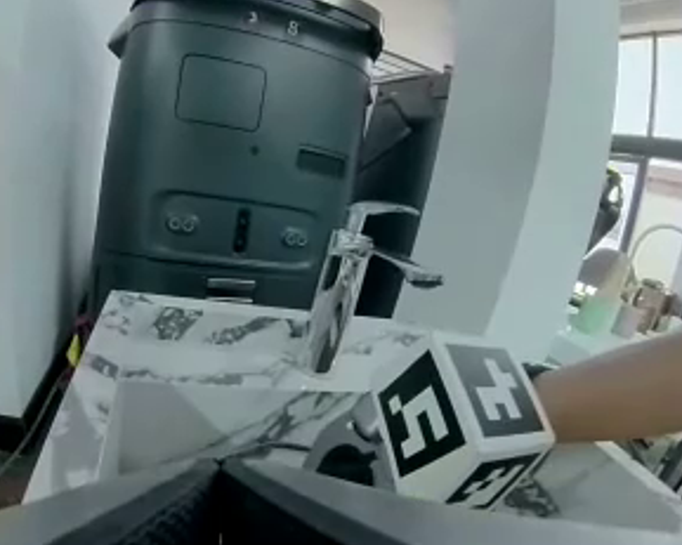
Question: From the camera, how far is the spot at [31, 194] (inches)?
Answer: Roughly 19.3 inches

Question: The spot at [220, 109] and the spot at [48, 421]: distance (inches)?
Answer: Roughly 30.9 inches

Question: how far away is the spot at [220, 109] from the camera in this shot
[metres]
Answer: Roughly 0.589 metres

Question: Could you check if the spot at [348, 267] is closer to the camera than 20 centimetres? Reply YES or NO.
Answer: NO

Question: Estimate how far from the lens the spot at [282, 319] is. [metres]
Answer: Roughly 0.389 metres

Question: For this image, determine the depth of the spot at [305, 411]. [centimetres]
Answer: Roughly 33.9 centimetres

